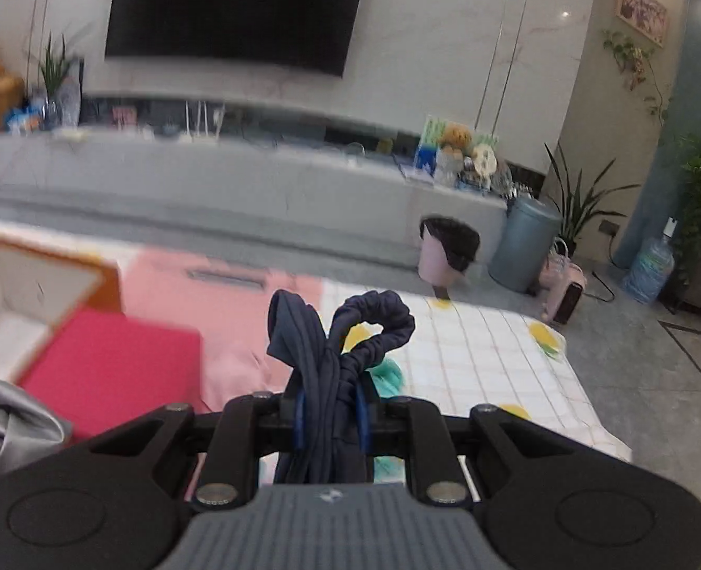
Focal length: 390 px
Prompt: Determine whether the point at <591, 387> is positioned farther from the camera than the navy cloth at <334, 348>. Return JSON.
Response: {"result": true}

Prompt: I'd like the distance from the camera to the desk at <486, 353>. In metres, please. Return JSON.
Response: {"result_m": 0.55}

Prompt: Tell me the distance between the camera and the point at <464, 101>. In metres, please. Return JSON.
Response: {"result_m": 1.73}

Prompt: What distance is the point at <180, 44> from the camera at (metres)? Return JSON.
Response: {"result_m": 1.45}

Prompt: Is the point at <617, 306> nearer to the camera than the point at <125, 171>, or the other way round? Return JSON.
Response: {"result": "point at <125, 171>"}

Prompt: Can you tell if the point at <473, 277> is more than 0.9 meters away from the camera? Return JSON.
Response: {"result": true}

